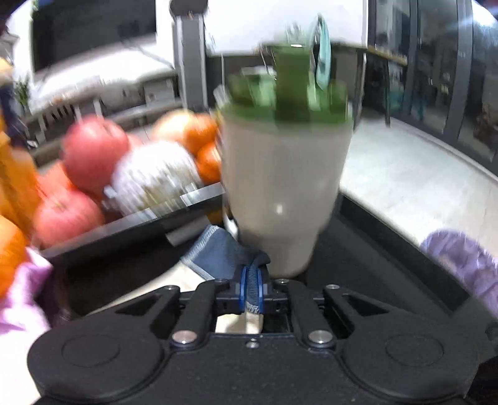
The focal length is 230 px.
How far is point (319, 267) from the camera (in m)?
0.19
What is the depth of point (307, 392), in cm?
3.9
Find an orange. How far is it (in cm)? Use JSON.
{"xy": [208, 162], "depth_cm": 18.8}
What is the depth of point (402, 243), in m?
0.21
